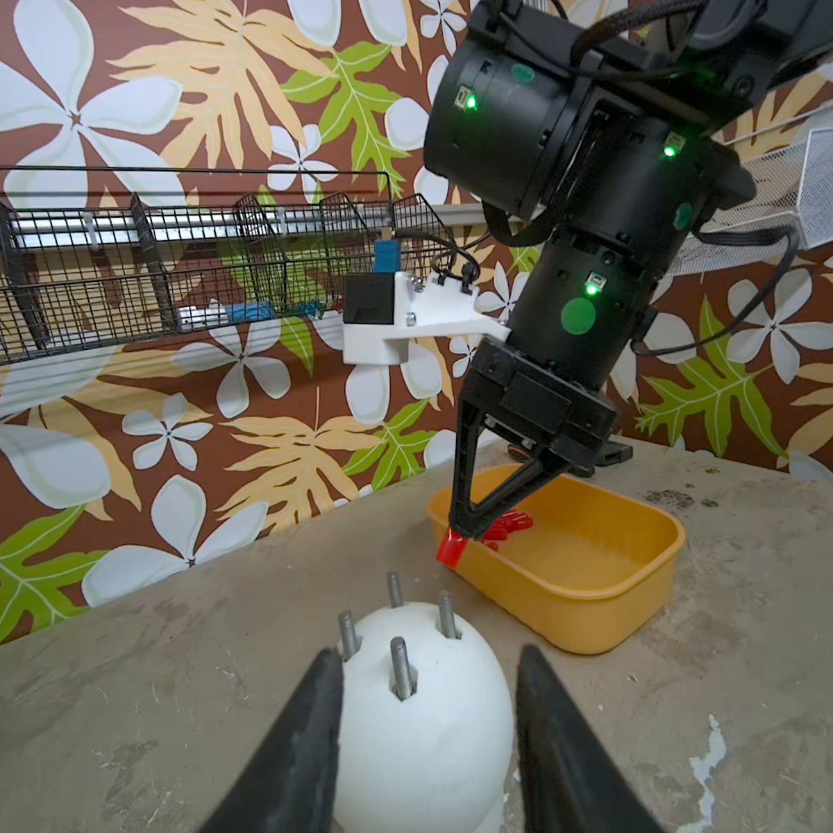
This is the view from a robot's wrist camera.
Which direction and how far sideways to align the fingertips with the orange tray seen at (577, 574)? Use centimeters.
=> 14.8 right
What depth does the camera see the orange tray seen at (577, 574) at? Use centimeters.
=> 47.4
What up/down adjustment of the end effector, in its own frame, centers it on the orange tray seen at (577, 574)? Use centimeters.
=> 26.6 down
